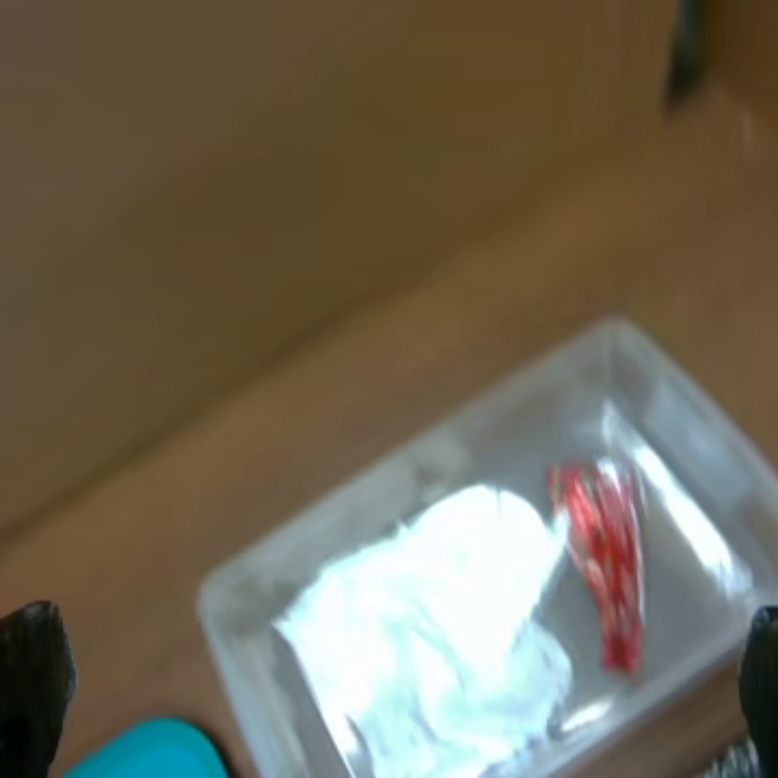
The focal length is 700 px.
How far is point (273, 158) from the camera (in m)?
0.443
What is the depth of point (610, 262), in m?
0.575
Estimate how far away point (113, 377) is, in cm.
50.9
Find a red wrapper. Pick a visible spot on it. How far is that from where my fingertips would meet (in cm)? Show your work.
Where the fingertips would meet: pixel (401, 642), depth ≈ 9.5 cm
Red wrapper: pixel (597, 489), depth ≈ 47.7 cm
Forward = object depth - fingertip depth = 47.7 - 9.5 = 38.2 cm
Right of the fingertips ≈ 13.2 cm
Down from the fingertips ≈ 3.6 cm
Distance = √(forward² + right² + down²) = √(38.2² + 13.2² + 3.6²) = 40.6 cm
